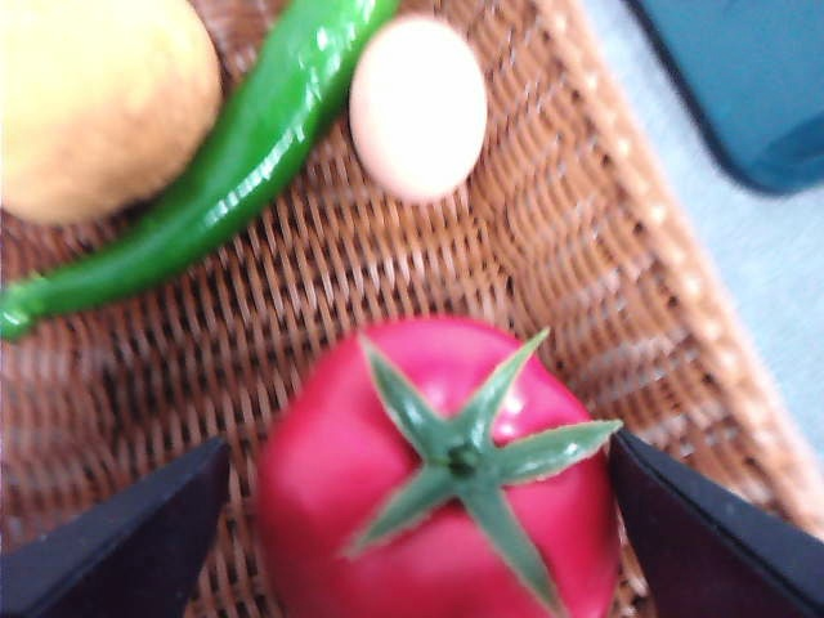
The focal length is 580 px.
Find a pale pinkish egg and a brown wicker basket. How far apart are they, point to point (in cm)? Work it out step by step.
Pale pinkish egg: pixel (420, 106), depth ≈ 17.6 cm
Brown wicker basket: pixel (425, 259), depth ≈ 20.4 cm
Difference across the image ≈ 4.4 cm
Depth difference = 20.4 - 17.6 = 2.8 cm
Straight-line distance = sqrt(difference across the image^2 + depth difference^2) = sqrt(4.4^2 + 2.8^2) = 5.2 cm
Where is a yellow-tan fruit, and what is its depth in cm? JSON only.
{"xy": [95, 103], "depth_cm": 14.2}
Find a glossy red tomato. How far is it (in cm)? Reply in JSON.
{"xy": [438, 477], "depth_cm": 10.9}
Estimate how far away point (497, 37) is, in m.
0.19
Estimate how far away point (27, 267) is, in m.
0.17
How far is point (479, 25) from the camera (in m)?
0.19
